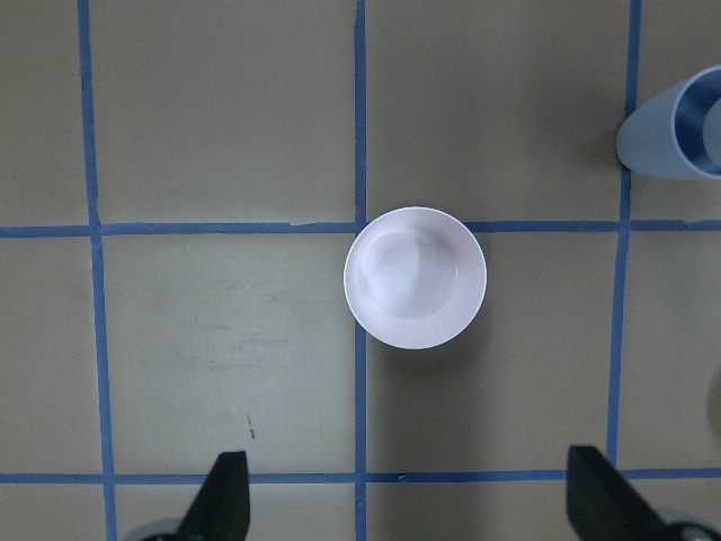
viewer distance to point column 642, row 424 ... 49.3 cm
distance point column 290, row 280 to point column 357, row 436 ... 16.1 cm
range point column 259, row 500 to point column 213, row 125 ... 35.2 cm
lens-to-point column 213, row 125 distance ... 46.0 cm
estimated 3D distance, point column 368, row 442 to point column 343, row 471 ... 3.8 cm
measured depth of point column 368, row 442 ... 49.2 cm
